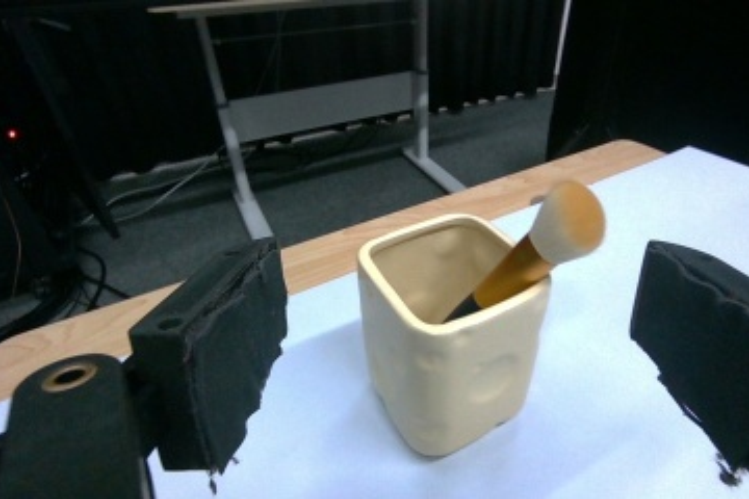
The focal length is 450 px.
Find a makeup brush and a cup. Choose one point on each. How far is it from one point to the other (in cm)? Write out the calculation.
Makeup brush: pixel (539, 248), depth ≈ 21.1 cm
Cup: pixel (454, 329), depth ≈ 19.8 cm
Difference in the image plane ≈ 5.4 cm
Depth difference = 21.1 − 19.8 = 1.3 cm
Straight-line distance = √(difference in the image plane² + depth difference²) = √(5.4² + 1.3²) = 5.6 cm
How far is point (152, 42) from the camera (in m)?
1.681
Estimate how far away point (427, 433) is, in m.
0.245
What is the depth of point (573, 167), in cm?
61.5
